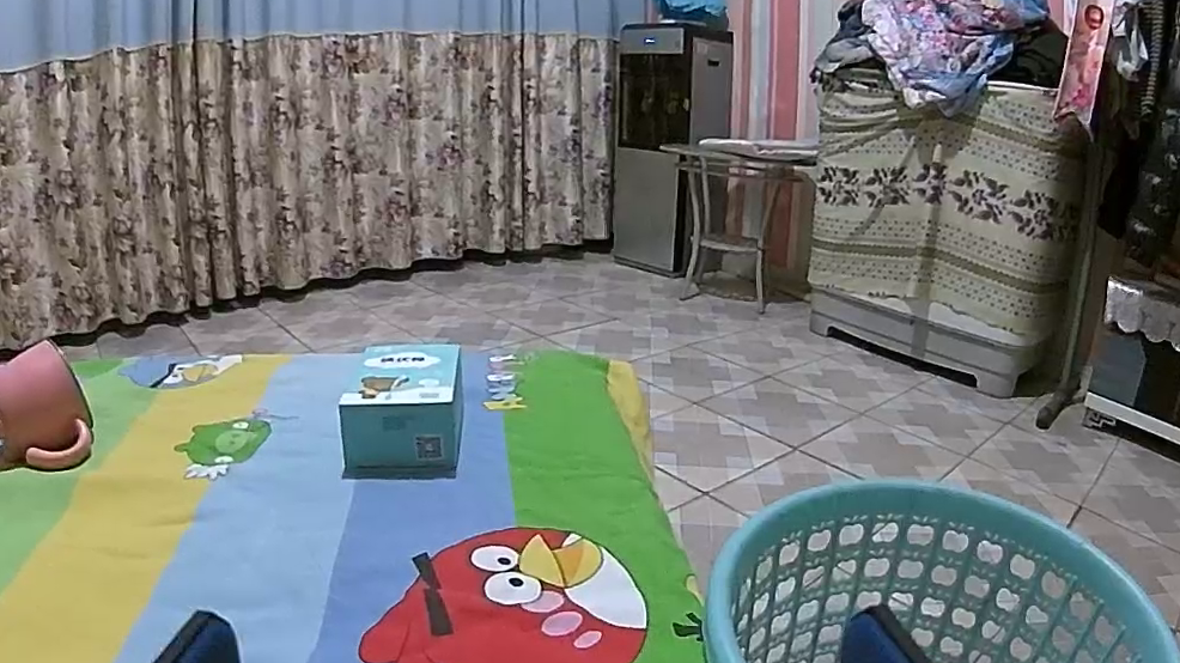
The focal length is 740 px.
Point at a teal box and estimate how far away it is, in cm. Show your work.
Position in the image: (403, 407)
Edges: (339, 409), (461, 409)
Size in pixels = 461 - 339 = 122 px
True size ≈ 7.5 cm
Distance = focal length × true size / size in pixels = 740 × 7.5 / 122 = 45.5 cm
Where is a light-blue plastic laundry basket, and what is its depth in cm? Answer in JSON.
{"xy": [1009, 602], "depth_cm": 36.3}
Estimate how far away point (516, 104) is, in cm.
281.4
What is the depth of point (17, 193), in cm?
185.5
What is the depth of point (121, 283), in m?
2.174
